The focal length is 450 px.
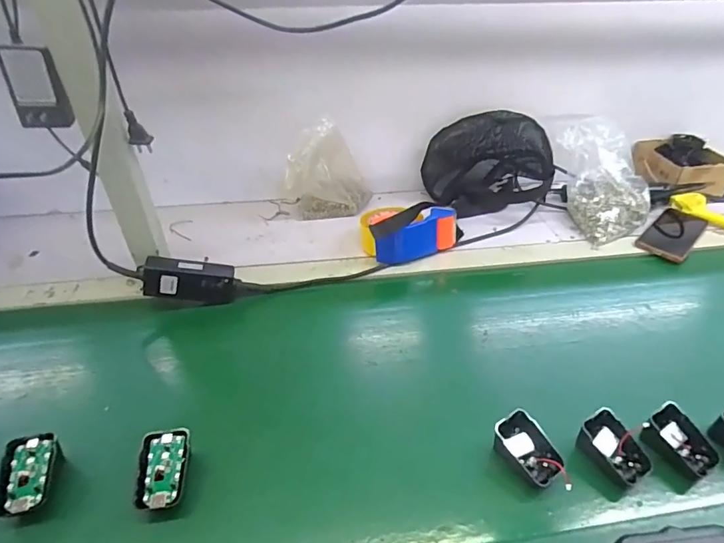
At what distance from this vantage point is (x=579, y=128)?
0.78 m

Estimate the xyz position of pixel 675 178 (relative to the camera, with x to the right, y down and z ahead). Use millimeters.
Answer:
(616, -182, 844)

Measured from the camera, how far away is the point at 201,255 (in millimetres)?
761

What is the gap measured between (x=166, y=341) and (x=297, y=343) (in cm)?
19.9

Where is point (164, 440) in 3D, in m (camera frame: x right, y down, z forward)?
(-0.194, 0.166, 0.456)

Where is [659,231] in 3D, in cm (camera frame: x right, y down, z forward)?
(60.2, -8.0, 87.4)

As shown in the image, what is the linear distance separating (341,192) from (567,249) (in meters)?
0.42

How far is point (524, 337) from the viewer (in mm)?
612

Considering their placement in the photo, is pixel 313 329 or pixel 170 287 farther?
pixel 313 329

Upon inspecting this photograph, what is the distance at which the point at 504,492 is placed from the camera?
1.472 ft

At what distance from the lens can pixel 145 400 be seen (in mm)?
652

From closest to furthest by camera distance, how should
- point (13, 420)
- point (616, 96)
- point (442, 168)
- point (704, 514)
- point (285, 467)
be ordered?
point (704, 514)
point (13, 420)
point (285, 467)
point (442, 168)
point (616, 96)

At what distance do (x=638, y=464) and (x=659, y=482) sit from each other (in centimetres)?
4.0

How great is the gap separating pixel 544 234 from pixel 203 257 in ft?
1.95

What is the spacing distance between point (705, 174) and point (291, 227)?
0.81 metres

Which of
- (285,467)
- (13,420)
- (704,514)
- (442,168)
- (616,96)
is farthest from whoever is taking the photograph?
(616,96)

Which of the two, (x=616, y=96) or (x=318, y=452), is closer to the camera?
(x=318, y=452)

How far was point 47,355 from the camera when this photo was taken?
0.63m

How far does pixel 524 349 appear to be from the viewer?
594mm

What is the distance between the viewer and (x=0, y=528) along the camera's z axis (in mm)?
438

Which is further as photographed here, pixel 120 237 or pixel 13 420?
pixel 120 237

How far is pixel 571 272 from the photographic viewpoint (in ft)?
2.35

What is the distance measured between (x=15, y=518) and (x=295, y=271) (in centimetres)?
42.9
